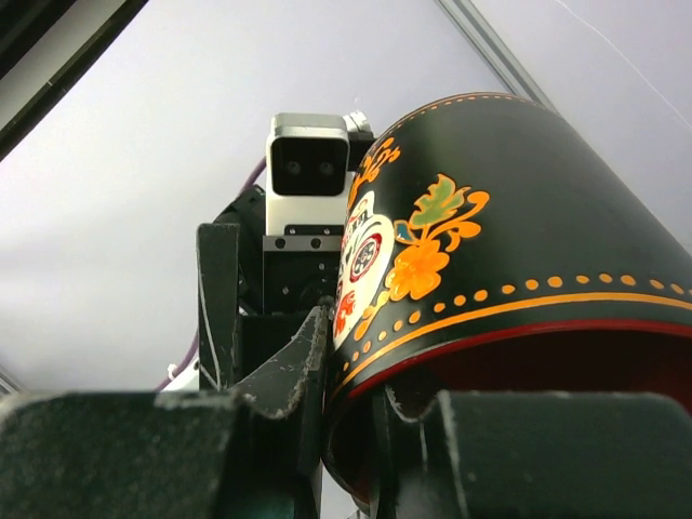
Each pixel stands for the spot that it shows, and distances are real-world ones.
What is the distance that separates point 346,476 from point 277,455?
8.0cm

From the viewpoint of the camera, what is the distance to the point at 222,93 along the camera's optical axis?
2.379 ft

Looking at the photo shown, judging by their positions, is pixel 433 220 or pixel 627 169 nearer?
pixel 433 220

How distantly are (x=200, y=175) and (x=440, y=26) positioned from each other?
484 mm

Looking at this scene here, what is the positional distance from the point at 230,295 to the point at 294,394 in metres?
0.14

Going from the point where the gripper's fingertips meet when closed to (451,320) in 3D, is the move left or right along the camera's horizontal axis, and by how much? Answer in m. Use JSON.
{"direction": "right", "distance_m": 0.022}

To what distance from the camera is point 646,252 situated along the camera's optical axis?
0.09 meters

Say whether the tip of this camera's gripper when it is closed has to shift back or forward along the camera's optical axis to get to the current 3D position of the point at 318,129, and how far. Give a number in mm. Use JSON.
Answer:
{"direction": "forward", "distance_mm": 75}

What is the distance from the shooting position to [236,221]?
0.961 ft

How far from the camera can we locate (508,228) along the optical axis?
95 mm

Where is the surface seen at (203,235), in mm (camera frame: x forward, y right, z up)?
(216, -75, 15)

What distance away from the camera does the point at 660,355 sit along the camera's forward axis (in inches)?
5.15

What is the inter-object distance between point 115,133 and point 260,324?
0.69m

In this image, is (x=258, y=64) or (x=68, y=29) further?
(x=68, y=29)

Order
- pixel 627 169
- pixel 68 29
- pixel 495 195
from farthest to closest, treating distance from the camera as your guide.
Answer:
1. pixel 68 29
2. pixel 627 169
3. pixel 495 195

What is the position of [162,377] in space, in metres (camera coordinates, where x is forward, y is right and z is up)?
(0.818, -0.365, -0.221)

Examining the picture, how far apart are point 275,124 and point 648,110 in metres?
0.53

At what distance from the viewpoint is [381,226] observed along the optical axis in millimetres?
120

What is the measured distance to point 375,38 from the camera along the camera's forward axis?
27.83 inches

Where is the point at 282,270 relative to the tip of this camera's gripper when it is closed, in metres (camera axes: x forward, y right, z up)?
(0.099, -0.038, 0.015)

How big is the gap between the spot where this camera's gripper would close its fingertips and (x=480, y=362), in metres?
0.05

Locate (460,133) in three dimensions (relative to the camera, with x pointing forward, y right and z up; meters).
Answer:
(0.128, 0.033, 0.040)

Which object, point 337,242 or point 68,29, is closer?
point 337,242

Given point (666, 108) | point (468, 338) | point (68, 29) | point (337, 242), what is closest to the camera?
point (468, 338)

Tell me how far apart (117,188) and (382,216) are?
77.1cm

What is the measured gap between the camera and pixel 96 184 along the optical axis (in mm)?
751

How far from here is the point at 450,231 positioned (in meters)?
0.10
